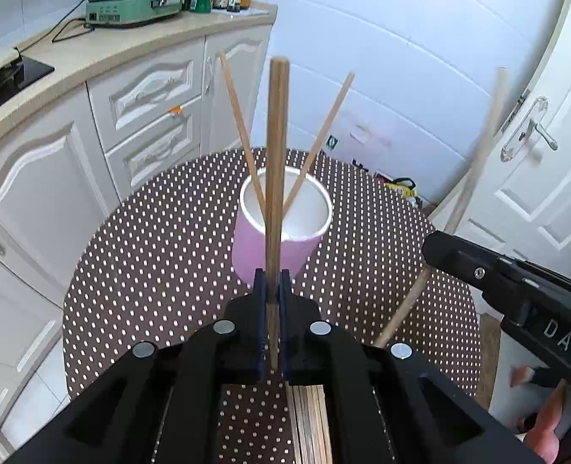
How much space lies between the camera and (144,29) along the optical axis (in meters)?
0.465

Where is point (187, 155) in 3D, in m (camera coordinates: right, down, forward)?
(-0.363, -0.283, 0.890)

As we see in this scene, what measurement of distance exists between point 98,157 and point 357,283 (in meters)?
0.637

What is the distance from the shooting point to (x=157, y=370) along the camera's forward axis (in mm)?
62

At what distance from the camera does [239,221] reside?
0.213 metres

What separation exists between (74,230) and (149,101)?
1.347 feet

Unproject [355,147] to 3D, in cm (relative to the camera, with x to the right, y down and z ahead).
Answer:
(26.3, -30.7, 90.1)

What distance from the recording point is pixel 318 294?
29.1 cm

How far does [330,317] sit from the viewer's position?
0.278 m

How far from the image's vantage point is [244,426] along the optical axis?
0.638 ft

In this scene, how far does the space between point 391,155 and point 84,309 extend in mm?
1122

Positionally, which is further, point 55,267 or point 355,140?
point 355,140

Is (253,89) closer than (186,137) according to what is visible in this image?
No

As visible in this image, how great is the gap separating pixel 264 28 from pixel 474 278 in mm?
1075

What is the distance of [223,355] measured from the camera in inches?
2.86

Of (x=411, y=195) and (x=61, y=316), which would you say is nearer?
(x=61, y=316)

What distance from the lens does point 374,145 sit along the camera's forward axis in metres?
0.861
